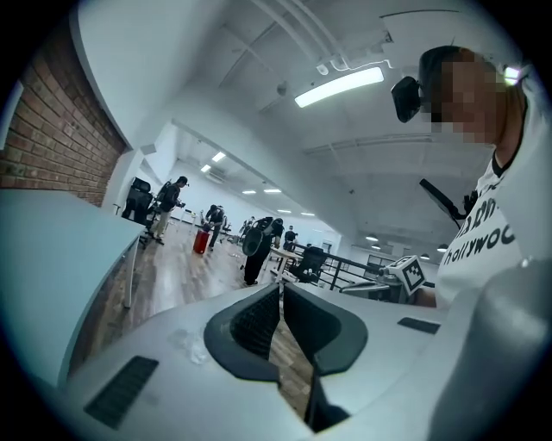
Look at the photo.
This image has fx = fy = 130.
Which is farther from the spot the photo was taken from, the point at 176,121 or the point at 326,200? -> The point at 326,200.
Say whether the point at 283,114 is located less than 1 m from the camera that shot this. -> No.
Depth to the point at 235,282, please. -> 2.2 m.
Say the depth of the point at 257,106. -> 2.2 m.
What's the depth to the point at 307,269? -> 2.6 m.
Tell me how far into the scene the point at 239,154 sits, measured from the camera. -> 2.2 m.
